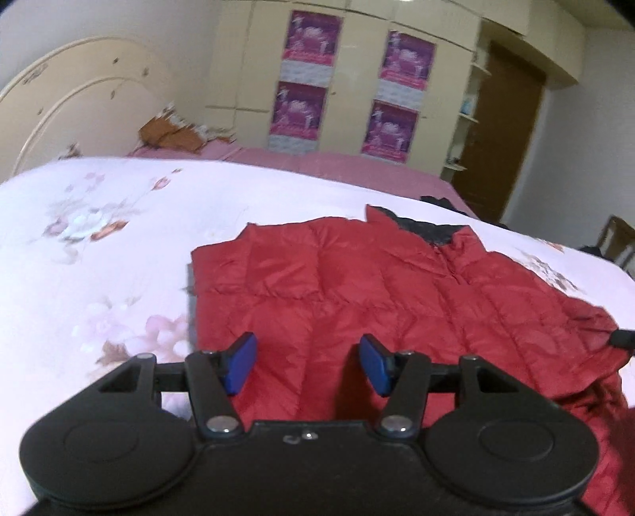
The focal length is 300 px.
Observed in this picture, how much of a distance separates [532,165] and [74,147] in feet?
12.80

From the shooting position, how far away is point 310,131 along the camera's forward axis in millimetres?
2166

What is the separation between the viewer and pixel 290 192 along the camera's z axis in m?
0.41

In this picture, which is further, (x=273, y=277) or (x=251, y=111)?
(x=251, y=111)

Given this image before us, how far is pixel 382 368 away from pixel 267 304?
0.10 meters

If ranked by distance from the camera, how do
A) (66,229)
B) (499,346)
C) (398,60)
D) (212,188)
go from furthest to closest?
(398,60) → (212,188) → (66,229) → (499,346)

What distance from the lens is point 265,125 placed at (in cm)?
213.9

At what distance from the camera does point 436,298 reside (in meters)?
0.24

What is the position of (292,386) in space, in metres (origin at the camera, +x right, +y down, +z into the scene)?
(-0.009, 0.064, 0.150)

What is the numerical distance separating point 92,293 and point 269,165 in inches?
55.50

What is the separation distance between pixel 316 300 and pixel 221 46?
94.38 inches

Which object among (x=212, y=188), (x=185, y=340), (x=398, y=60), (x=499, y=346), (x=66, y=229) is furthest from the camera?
(x=398, y=60)

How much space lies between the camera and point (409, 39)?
1661mm

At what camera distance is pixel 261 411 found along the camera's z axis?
128 mm

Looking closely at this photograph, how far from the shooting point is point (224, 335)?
0.557 ft

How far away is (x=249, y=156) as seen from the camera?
5.255 feet

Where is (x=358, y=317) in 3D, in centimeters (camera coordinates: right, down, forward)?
(3.3, 3.4, 19.4)

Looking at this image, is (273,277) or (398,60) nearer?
(273,277)

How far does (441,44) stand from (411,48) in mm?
262

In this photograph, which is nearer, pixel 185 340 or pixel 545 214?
pixel 185 340

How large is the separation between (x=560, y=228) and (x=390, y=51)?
87.75 inches

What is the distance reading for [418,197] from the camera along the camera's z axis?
1397 millimetres

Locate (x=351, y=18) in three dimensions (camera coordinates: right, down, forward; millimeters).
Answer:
(315, -1834, 1606)
